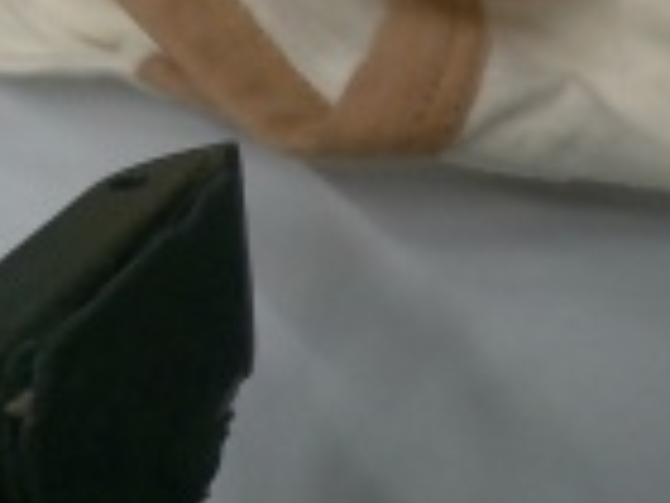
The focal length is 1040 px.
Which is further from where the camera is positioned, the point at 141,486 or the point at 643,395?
the point at 643,395

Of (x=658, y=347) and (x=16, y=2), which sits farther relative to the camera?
(x=16, y=2)

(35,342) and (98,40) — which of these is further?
(98,40)

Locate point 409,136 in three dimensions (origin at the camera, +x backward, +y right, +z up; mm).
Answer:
(-114, 8, 12)

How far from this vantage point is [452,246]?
12.3cm

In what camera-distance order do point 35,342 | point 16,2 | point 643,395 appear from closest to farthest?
point 35,342, point 643,395, point 16,2

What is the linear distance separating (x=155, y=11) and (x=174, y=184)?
0.039 m

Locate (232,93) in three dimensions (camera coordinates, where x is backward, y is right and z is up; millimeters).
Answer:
(-117, -11, 17)

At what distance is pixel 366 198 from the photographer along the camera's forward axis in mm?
127

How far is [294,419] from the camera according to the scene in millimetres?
117

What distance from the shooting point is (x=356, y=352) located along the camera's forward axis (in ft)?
0.392

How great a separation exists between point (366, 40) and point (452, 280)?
2.9cm

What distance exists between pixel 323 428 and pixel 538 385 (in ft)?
0.077

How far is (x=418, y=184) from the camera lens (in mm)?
127

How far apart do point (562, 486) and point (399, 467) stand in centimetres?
1.7

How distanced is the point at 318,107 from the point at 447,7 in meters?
0.018

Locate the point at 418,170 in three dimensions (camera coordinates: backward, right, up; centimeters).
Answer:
(-12.8, 1.0, 1.0)

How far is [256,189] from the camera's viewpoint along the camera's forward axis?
0.131 metres

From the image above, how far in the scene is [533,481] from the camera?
0.360ft

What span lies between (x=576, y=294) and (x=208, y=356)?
0.048m

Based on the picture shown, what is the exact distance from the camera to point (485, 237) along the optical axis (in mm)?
123

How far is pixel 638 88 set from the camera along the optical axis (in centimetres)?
11.1

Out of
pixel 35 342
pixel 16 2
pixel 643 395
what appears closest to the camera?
pixel 35 342
